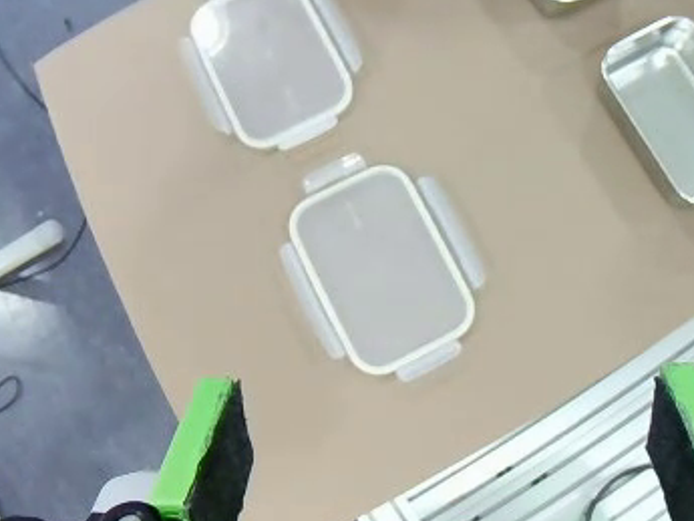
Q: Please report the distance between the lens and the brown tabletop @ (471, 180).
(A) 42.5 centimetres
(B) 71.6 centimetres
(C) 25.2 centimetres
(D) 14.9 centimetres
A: B
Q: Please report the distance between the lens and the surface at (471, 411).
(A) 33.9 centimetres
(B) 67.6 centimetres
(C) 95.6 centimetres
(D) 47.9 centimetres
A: B
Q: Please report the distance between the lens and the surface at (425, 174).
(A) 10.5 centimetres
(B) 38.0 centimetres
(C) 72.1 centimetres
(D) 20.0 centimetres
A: C
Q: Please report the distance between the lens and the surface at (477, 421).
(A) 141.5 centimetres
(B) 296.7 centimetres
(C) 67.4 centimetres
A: C
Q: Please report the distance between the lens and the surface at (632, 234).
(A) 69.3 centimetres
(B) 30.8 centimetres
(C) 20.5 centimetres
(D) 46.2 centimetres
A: A
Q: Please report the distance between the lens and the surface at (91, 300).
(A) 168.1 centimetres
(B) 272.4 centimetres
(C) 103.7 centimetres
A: A
